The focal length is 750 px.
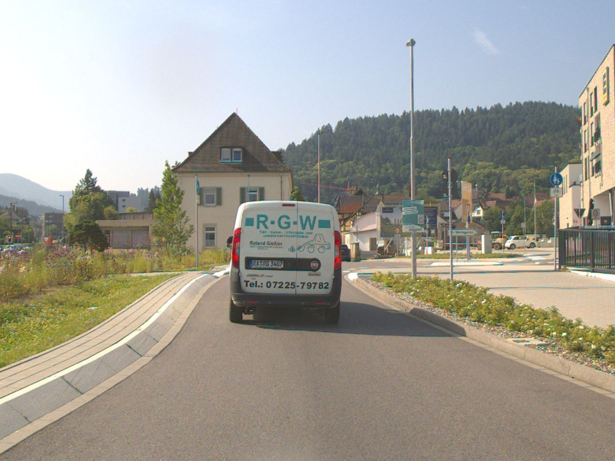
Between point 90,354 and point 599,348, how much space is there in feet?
18.7

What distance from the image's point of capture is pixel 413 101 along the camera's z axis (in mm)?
20355

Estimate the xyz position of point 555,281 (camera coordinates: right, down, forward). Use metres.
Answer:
(6.72, 1.30, 20.27)

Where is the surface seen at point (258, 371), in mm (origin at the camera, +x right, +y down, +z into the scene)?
(-511, 1395, 7785)

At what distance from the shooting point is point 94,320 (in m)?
10.4

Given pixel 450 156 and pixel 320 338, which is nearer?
pixel 320 338

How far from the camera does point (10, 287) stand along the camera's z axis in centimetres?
1420

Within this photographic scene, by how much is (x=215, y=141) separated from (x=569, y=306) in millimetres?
63602

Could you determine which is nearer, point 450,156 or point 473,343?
point 473,343

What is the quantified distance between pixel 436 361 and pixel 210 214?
217 feet

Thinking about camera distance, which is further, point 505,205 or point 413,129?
point 505,205

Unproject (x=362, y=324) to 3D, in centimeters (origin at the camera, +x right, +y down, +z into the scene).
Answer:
(86, 138, 1160)

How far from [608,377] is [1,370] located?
5.77m

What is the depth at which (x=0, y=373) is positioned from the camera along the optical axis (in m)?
6.55

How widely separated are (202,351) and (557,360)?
4.03 meters

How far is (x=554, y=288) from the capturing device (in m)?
18.3

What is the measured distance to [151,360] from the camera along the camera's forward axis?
8.24 m

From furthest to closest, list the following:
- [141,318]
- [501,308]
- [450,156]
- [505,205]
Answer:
[505,205], [450,156], [501,308], [141,318]

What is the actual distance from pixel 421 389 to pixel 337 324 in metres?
4.45

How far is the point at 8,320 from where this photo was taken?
37.0 ft

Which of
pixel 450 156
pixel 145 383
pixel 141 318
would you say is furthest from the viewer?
pixel 450 156

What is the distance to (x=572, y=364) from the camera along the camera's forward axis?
8.05 m

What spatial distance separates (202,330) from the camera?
1058cm
